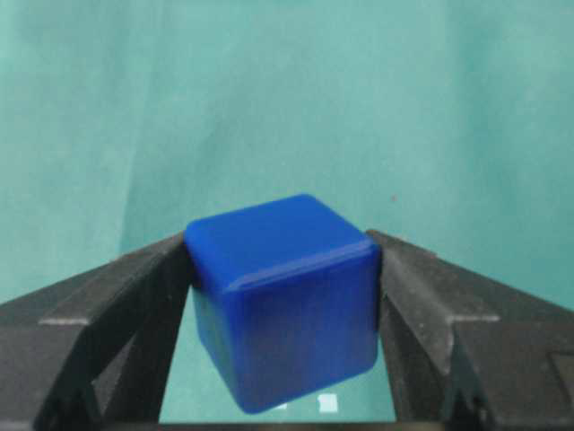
- Give me the range from the camera to the blue block seen at (282, 301).
- 12.7 cm.
- How far off is pixel (214, 221) from whoever took this picture?
- 15.0 cm.
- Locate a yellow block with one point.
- No yellow block visible.
